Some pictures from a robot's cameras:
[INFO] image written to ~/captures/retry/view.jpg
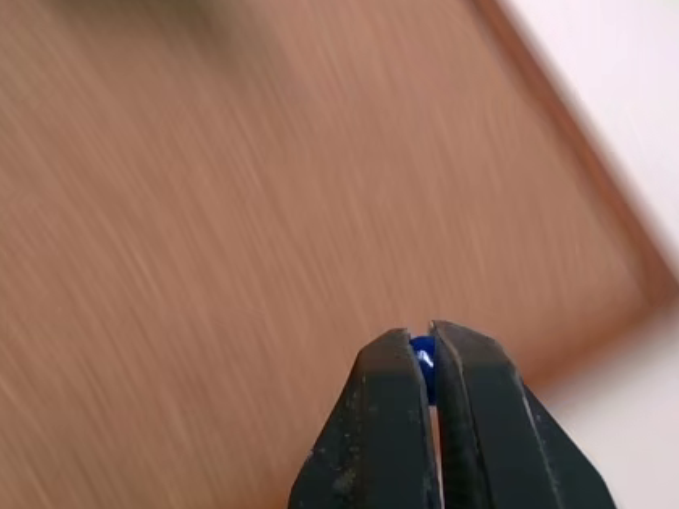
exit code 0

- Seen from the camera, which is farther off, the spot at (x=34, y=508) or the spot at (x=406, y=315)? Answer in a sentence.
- When the spot at (x=34, y=508) and the spot at (x=406, y=315) are compared by camera distance, the farther is the spot at (x=406, y=315).
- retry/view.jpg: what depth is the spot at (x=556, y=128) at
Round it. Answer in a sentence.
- The picture puts the spot at (x=556, y=128) at a depth of 9 inches.
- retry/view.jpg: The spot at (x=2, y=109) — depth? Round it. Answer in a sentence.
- The spot at (x=2, y=109) is at a depth of 6 inches.
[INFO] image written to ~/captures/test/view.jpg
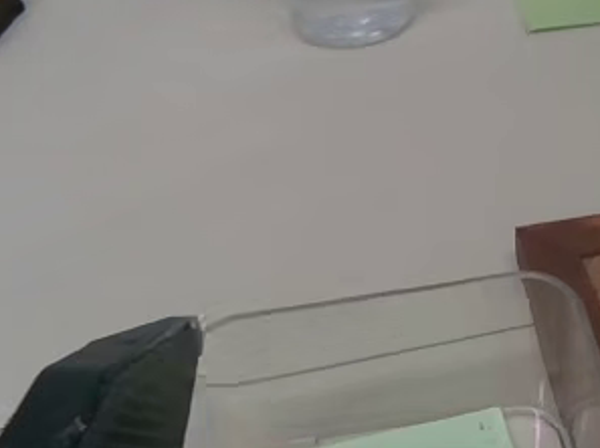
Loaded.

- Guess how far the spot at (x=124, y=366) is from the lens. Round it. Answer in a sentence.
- From the viewpoint of this photo, the spot at (x=124, y=366) is 3 inches away.
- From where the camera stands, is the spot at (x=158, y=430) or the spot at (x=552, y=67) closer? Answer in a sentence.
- In the comparison between the spot at (x=158, y=430) and the spot at (x=552, y=67), the closer to the camera is the spot at (x=158, y=430).
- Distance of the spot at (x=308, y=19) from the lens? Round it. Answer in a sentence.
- The range from the camera to the spot at (x=308, y=19) is 17 inches.
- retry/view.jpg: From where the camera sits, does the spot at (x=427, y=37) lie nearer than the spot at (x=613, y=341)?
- no
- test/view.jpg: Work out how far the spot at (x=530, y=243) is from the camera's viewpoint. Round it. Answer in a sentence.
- The picture puts the spot at (x=530, y=243) at a depth of 11 inches.
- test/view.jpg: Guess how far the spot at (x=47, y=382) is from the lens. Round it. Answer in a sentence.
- Along the camera's viewing axis, the spot at (x=47, y=382) is 3 inches out.
